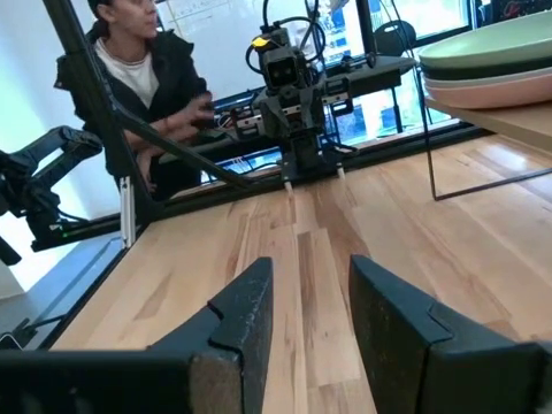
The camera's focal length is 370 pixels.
How much space is there between your fingertips and the peach plate at 551,86 in inches? No need to be exact.
11
